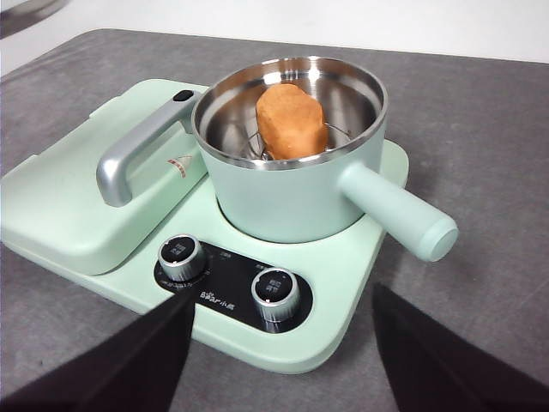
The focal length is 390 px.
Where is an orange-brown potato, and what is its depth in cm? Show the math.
Position in the image: (290, 116)
Opposite edges: (258, 128), (323, 112)
Size in pixels = sqrt((323 - 258)^2 + (128 - 112)^2) = 67 px
Physical size: about 5.7 cm
Depth = focal length * physical size / size in pixels = 390 * 5.7 / 67 = 33.2 cm
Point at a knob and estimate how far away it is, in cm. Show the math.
Position in the image: (275, 289)
Opposite edges: (275, 268), (275, 321)
Size in pixels = 321 - 268 = 53 px
Physical size: about 3.7 cm
Depth = focal length * physical size / size in pixels = 390 * 3.7 / 53 = 27.2 cm
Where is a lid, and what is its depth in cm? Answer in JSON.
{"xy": [57, 221], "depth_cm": 32.6}
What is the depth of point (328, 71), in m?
0.350
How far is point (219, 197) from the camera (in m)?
0.338
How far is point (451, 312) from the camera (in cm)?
32.0
